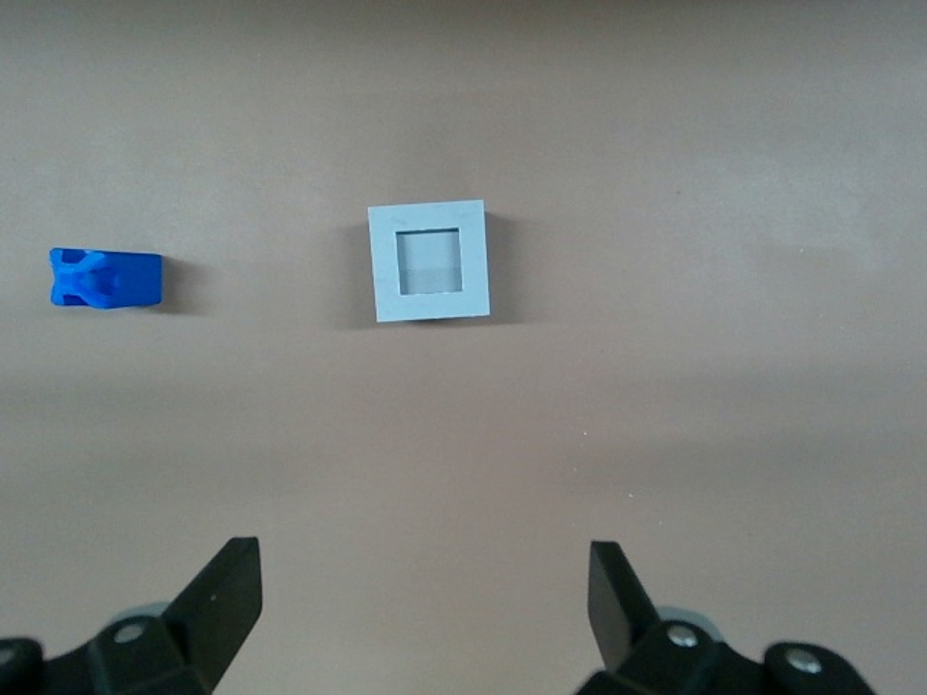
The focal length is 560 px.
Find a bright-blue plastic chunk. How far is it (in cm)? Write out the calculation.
Position in the image: (91, 278)
Edges: (54, 276), (161, 283)
Span in pixels = sqrt((161 - 54)^2 + (283 - 276)^2) = 107 px
Real span ≈ 8.4 cm
Distance = focal length * real span / span in pixels = 560 * 8.4 / 107 = 44.0 cm
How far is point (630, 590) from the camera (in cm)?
11.1
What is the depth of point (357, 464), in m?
0.536
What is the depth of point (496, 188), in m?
0.504
